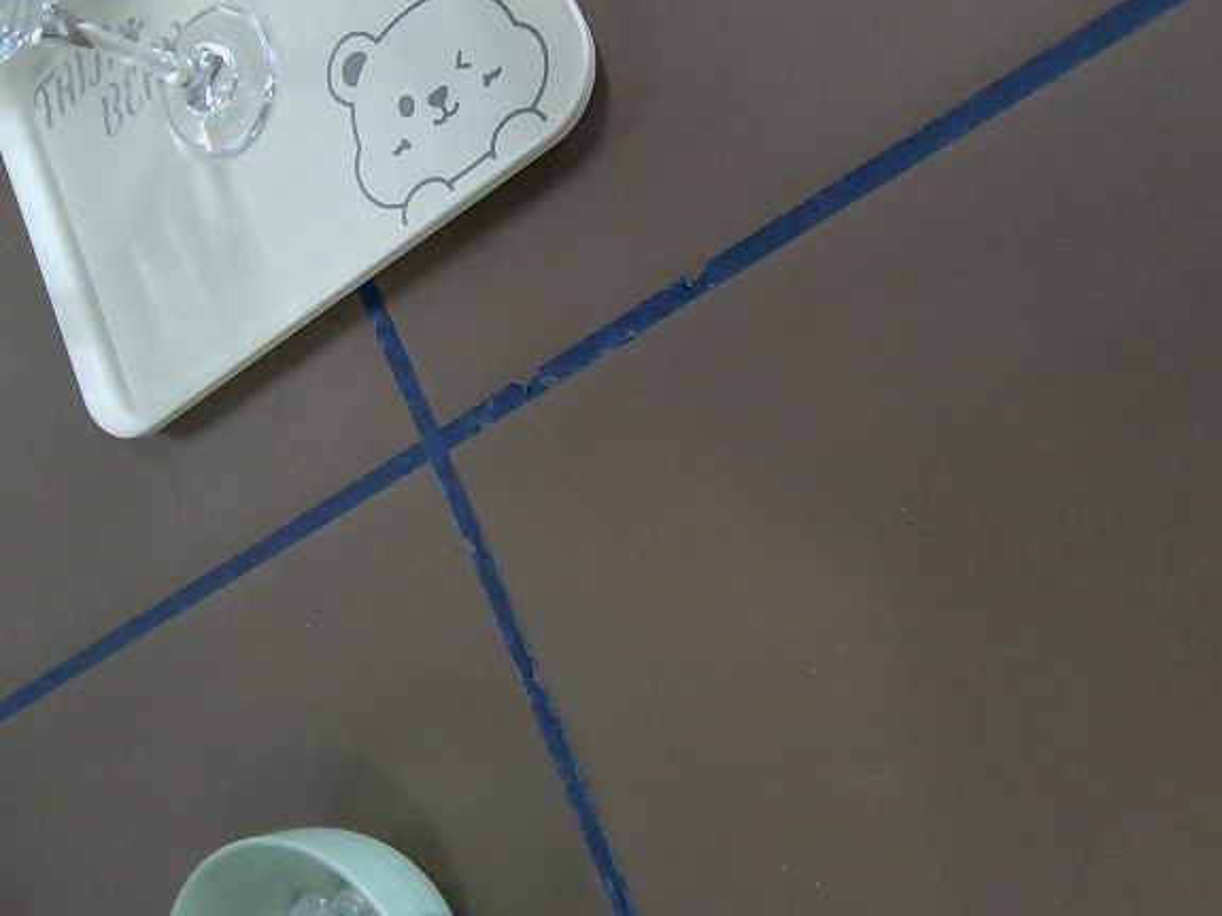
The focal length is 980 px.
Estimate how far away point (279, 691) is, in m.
0.441
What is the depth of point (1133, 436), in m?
0.302
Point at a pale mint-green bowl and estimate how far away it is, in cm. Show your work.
Pixel: (262, 874)
Edge pixels: (194, 872), (421, 872)
Span in the image = 421 - 194 = 227 px
Physical span ≈ 8.9 cm
Distance = focal length × physical span / span in the image = 980 × 8.9 / 227 = 38.4 cm
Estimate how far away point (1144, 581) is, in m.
0.300
